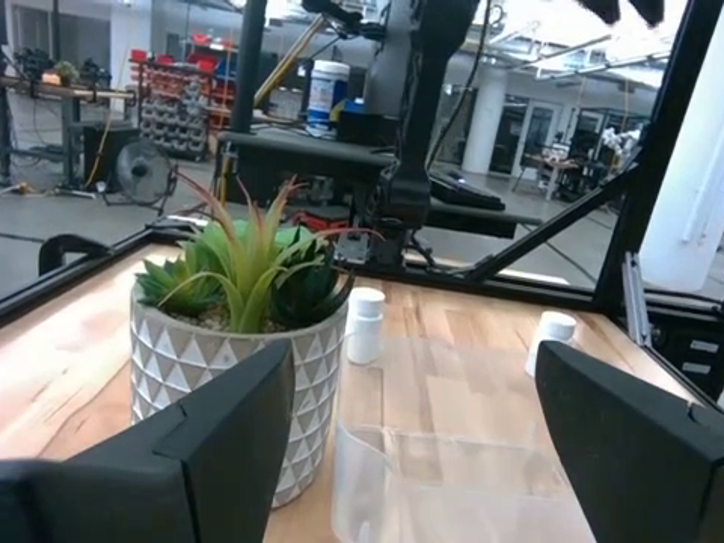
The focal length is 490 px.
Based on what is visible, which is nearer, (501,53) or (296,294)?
(296,294)

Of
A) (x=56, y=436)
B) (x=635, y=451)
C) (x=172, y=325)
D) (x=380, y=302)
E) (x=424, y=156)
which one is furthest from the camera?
(x=424, y=156)

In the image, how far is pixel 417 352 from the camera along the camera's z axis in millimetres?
530

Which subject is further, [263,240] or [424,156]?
[424,156]

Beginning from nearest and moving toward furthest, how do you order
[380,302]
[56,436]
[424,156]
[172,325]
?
[172,325]
[56,436]
[380,302]
[424,156]

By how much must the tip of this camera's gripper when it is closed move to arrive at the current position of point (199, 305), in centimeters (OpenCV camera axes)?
(-10.5, -0.1, 17.2)

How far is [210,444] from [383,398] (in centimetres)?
39.3

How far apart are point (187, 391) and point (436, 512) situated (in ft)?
0.61

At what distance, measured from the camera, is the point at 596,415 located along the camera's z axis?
0.268 feet

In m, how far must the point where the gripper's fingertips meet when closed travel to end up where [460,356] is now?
0.44

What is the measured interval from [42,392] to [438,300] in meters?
0.51

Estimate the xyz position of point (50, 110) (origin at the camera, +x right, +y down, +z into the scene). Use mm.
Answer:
(-2605, -1343, 4125)

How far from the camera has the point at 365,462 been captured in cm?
36.0

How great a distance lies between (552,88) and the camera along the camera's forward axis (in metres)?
4.25

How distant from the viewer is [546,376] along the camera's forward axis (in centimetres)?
10.1

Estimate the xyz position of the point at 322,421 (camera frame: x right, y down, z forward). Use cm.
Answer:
(-2.6, 9.9, 32.3)

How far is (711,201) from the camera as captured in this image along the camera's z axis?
3331mm

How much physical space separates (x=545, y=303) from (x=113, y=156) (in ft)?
12.53

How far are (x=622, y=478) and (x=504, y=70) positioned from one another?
4.67 m

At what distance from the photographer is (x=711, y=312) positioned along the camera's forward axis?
33.67 inches

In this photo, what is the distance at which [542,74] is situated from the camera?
4214mm

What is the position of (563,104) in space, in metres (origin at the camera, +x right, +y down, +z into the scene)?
(1.788, -1.477, 4.284)

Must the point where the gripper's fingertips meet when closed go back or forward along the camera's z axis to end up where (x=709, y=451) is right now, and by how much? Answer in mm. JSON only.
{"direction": "back", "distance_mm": 50}

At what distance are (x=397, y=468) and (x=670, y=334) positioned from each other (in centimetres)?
70.1

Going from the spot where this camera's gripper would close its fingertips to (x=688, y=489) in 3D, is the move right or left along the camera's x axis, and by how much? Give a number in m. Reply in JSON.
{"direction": "right", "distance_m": 0.030}

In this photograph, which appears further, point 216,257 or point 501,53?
point 501,53

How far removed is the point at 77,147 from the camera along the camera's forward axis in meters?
3.79
